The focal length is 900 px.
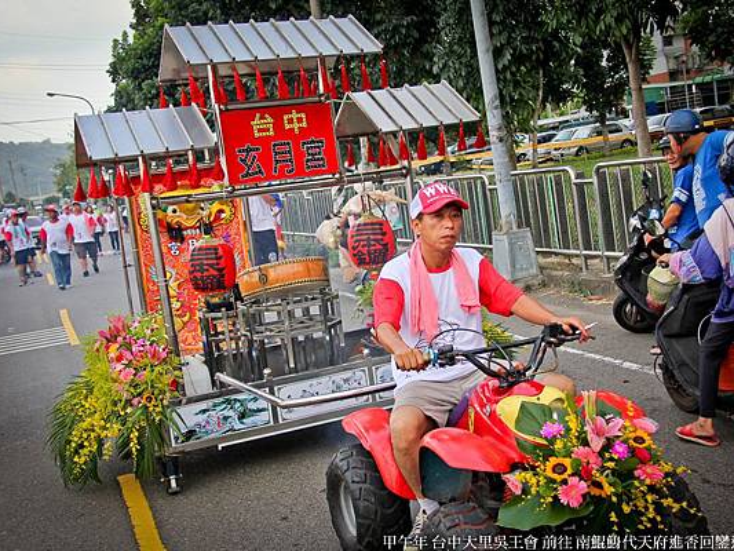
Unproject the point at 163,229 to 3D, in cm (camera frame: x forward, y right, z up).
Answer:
(909, -206, 47)

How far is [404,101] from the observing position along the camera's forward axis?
6806 millimetres

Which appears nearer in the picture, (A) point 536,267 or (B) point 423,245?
(B) point 423,245

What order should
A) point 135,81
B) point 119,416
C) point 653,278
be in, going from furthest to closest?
point 135,81 → point 653,278 → point 119,416

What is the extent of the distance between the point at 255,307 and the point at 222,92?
186cm

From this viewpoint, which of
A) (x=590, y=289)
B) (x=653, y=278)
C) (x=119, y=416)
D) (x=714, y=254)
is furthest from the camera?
(x=590, y=289)

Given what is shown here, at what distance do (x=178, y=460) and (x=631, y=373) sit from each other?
370 centimetres

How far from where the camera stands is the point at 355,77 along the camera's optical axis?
16.7m

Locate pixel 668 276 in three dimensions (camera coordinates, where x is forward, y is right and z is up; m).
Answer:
(7.14, 2.41, -0.01)

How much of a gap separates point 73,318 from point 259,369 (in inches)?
400

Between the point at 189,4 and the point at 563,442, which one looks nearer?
the point at 563,442

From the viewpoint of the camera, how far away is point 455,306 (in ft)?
13.9

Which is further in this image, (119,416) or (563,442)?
(119,416)

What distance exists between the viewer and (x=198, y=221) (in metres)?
9.21

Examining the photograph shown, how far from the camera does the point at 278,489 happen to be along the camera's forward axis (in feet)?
19.1

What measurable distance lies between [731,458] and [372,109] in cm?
343

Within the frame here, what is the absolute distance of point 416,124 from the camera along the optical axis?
6469 mm

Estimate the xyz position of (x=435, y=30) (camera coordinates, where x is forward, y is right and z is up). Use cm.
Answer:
(1605, 124, 438)

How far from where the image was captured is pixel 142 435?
5.98 m

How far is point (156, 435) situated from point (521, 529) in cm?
342

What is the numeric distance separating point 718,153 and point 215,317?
391 centimetres

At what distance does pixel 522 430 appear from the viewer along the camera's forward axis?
327cm

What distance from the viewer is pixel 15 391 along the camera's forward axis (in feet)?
33.7
